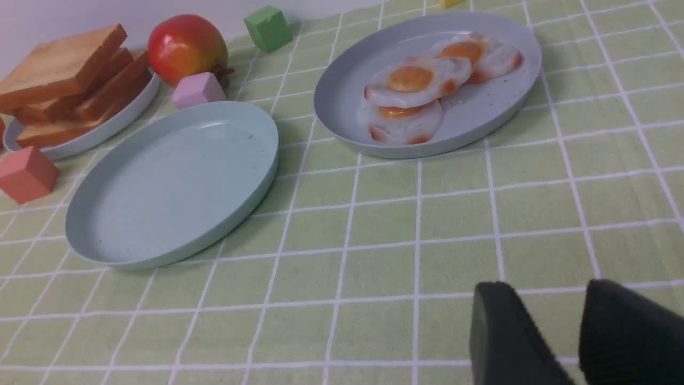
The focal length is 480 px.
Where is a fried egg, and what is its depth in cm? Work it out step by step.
Position in the image: (414, 86)
Edges: (364, 92), (472, 69)
Apparent size = √((472 − 364)² + (92 − 69)²) = 110 px
Actual size ≈ 8.7 cm
Distance from the camera = focal length × actual size ÷ apparent size = 480 × 8.7 ÷ 110 = 38.0 cm
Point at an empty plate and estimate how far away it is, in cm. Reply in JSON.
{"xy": [171, 187], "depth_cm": 41.8}
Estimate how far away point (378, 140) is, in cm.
37.9
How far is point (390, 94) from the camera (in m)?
0.38
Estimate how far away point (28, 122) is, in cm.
54.0
